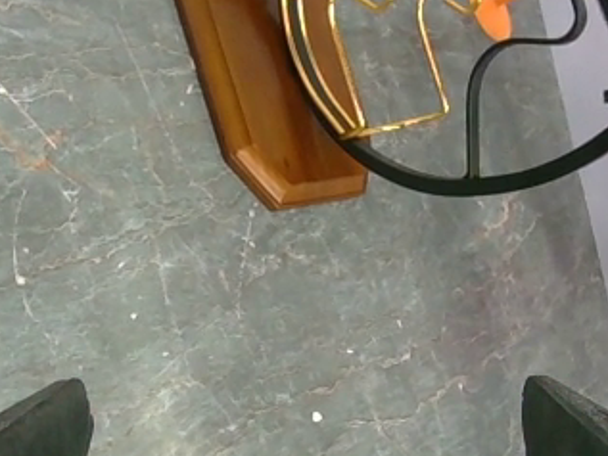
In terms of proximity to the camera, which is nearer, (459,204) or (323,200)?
(323,200)

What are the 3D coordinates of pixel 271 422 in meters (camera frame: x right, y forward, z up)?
(-0.019, 0.422, -0.112)

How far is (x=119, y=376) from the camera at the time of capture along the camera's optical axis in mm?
365

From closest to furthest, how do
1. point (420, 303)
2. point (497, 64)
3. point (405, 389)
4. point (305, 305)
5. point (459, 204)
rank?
point (305, 305) < point (405, 389) < point (420, 303) < point (459, 204) < point (497, 64)

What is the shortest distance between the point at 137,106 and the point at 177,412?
0.555 ft

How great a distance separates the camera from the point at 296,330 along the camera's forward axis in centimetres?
45.7

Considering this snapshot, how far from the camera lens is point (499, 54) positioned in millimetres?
755

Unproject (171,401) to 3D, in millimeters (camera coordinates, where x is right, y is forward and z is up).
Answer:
(-68, 381, -90)

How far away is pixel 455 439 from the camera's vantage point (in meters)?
0.54

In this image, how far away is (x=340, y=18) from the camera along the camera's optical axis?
58.0 centimetres

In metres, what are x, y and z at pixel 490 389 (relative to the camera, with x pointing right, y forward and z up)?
(0.149, 0.587, -0.130)

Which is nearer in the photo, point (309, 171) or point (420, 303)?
point (309, 171)

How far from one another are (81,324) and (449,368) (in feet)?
0.98

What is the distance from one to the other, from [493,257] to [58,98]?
398 mm

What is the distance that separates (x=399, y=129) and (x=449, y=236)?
95 millimetres

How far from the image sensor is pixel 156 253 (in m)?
0.40

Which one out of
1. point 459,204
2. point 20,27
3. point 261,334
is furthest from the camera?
point 459,204

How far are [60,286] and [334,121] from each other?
0.702ft

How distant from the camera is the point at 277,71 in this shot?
19.39 inches

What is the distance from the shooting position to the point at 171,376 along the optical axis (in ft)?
1.26

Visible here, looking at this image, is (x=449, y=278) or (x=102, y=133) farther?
(x=449, y=278)

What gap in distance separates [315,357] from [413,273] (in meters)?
0.13

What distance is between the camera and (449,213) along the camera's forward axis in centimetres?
61.4
